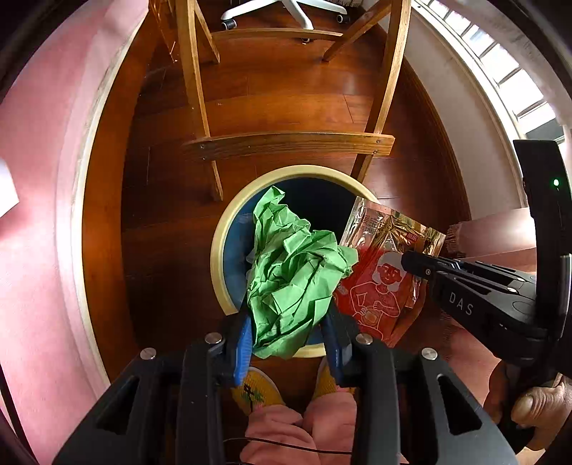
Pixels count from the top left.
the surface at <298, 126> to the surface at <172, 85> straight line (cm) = 45
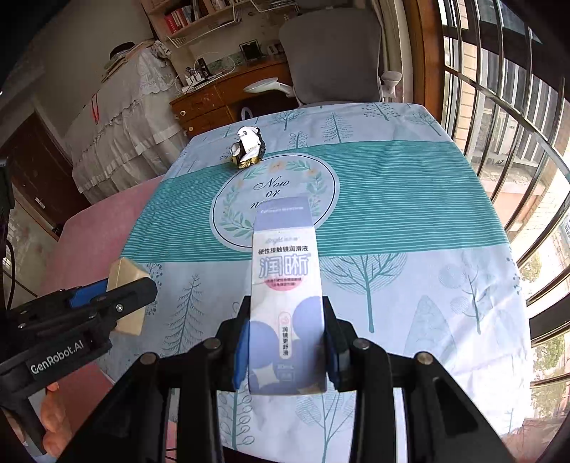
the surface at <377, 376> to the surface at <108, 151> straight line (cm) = 194
